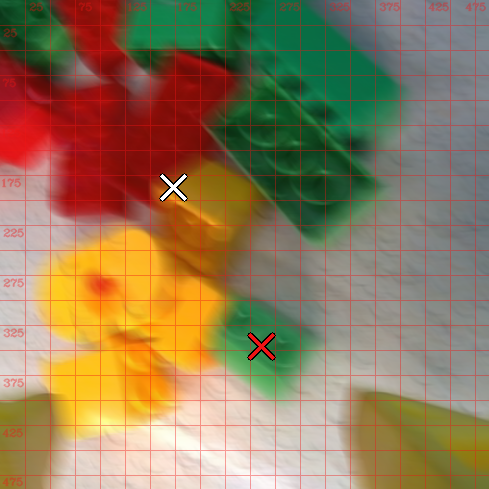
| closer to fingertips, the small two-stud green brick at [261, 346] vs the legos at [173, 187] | small two-stud green brick |
